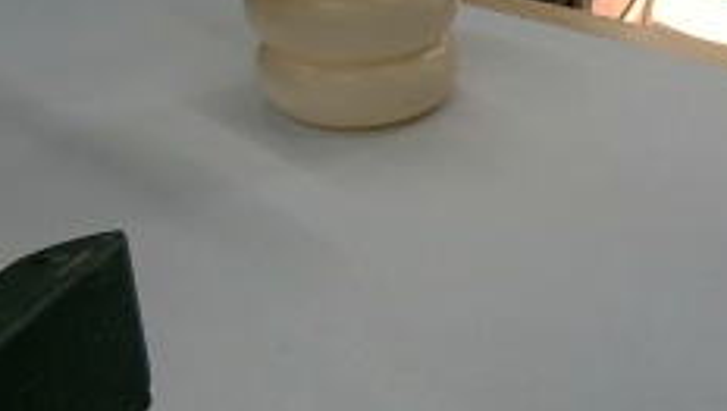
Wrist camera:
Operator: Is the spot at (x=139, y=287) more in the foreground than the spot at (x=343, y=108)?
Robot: Yes
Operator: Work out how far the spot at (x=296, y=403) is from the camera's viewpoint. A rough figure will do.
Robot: About 7 inches.
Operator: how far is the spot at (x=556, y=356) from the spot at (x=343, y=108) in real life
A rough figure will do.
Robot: About 7 inches, straight-line.
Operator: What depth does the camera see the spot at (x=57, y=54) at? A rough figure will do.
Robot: About 17 inches from the camera.
